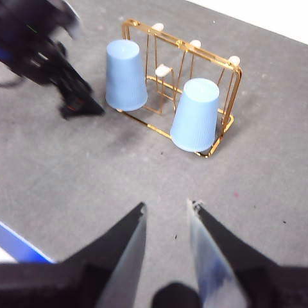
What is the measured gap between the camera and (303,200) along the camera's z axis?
19.51 inches

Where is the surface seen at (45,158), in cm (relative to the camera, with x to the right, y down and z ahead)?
(-19.7, 0.8, 54.1)

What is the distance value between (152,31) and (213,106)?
6.66 inches

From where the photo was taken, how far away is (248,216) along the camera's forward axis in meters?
0.481

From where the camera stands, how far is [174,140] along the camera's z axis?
513mm

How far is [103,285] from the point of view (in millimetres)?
69

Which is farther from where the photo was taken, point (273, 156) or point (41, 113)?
point (41, 113)

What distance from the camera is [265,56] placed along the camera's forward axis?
2.352 feet

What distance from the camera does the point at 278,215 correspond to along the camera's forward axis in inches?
18.95

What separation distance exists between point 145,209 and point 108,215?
37.3cm

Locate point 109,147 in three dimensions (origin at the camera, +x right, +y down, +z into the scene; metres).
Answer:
(-0.084, -0.012, 0.556)

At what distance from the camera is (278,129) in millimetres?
585

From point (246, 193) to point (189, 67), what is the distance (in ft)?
1.131

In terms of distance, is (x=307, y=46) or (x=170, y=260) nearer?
(x=170, y=260)

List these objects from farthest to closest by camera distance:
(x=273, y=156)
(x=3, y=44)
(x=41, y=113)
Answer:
1. (x=41, y=113)
2. (x=273, y=156)
3. (x=3, y=44)

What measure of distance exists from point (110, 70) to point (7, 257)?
32.4cm

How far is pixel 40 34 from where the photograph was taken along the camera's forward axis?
0.366m
